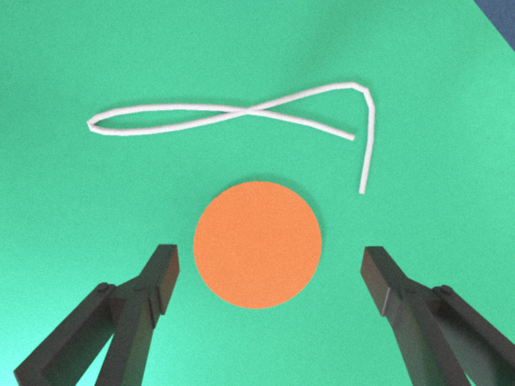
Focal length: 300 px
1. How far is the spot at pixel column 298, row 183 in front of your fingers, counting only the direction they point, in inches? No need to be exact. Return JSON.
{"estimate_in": 3}
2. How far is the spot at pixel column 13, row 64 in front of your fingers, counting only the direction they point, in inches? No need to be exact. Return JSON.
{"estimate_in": 4}
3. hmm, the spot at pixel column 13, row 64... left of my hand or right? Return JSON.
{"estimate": "left"}
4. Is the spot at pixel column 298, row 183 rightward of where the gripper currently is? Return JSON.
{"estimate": true}
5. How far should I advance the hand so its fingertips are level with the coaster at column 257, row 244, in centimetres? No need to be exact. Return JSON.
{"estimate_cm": 6}
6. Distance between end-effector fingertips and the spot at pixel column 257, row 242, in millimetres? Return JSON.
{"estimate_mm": 71}
